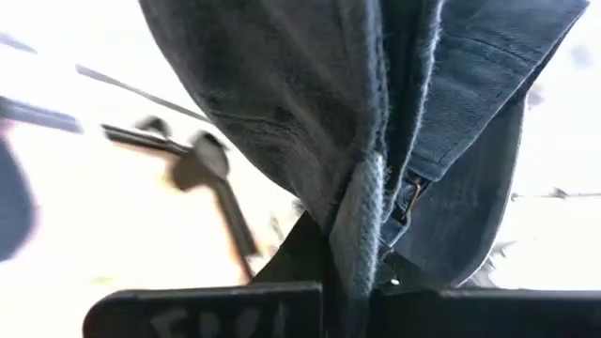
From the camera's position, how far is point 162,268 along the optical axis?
1.654 feet

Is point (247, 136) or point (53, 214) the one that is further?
point (53, 214)

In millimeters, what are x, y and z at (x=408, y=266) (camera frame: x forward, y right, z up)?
(67, 23, -21)

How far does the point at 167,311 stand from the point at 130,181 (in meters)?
0.579

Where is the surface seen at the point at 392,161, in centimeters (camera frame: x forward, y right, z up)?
(7.8, 2.3, 0.3)

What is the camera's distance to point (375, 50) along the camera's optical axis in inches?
2.65

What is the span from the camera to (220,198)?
76.4 cm

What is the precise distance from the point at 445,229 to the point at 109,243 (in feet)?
1.508

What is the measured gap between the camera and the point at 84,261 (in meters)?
0.398

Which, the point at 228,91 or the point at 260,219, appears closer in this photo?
the point at 228,91

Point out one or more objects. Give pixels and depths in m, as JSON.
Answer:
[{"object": "denim cloth", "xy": [376, 131], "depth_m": 0.071}]

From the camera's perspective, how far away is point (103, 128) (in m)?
0.535

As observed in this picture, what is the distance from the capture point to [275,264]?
0.067m

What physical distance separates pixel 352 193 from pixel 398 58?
3.3 centimetres

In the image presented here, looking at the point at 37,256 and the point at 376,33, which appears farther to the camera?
the point at 37,256

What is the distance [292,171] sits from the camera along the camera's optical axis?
99 mm

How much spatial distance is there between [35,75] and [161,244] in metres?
0.331

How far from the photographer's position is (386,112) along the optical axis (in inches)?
2.83
